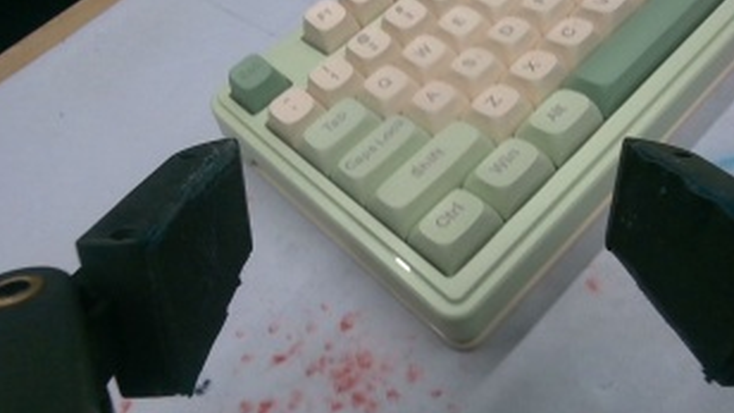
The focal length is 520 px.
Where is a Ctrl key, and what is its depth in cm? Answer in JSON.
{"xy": [461, 223], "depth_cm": 14.2}
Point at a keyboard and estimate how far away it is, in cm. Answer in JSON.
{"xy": [527, 39], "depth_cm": 17.8}
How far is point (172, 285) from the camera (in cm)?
7.5
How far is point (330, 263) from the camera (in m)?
0.181
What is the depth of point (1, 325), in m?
0.063
